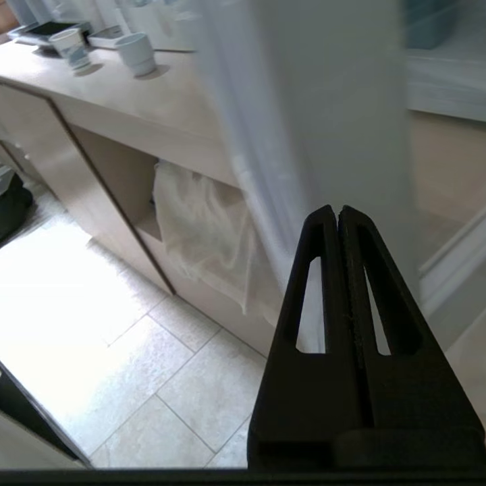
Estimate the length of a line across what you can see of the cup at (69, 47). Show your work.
Physical span ≈ 10.2 cm
Edges: (62, 31), (79, 69)
Span in the image = √((79 - 62)² + (69 - 31)²) = 42 px
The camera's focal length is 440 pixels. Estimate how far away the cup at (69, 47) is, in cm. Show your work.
Depth = focal length · physical span / span in the image = 440 · 10.2 / 42 = 106.9 cm
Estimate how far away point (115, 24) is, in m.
1.31
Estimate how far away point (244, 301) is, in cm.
111.1
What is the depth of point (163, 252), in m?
1.44
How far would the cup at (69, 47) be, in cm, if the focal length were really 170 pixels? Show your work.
Depth = focal length · physical span / span in the image = 170 · 10.2 / 42 = 41.3 cm
